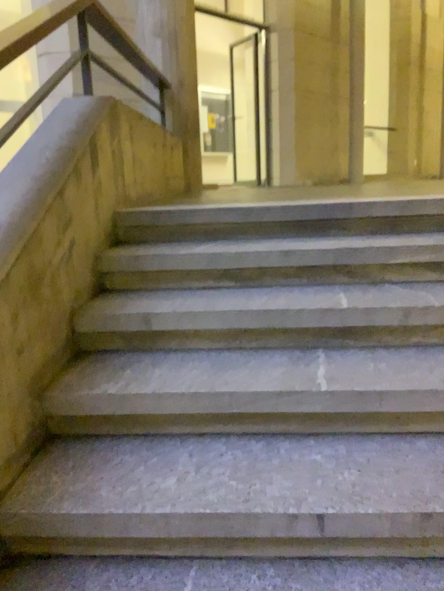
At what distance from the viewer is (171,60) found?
15.3 feet

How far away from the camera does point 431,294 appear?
1.75 meters

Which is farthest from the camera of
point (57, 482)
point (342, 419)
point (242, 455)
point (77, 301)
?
point (77, 301)

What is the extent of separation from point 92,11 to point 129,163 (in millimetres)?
698

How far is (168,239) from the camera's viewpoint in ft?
7.42

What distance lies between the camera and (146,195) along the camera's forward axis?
3.08m

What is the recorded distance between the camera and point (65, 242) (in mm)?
1783

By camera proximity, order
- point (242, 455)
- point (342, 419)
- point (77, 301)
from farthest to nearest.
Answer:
point (77, 301) → point (342, 419) → point (242, 455)

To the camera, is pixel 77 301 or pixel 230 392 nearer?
pixel 230 392

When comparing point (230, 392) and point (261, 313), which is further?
point (261, 313)

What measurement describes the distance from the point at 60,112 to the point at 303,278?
1293 mm

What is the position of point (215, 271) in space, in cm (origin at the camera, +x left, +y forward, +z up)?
(3, 206, 9)

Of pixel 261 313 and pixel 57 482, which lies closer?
pixel 57 482

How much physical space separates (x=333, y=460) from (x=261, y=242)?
3.47 ft

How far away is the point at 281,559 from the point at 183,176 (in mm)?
3674

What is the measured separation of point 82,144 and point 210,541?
1.49m

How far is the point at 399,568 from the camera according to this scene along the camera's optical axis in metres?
1.21

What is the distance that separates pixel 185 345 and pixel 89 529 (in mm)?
718

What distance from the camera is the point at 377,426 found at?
1509mm

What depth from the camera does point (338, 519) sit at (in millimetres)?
1199

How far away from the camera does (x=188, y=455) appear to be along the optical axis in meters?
1.43

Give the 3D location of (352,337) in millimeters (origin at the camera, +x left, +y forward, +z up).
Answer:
(-452, 1818, -147)

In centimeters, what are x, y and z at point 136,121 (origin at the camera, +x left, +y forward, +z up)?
(46, 286, 95)
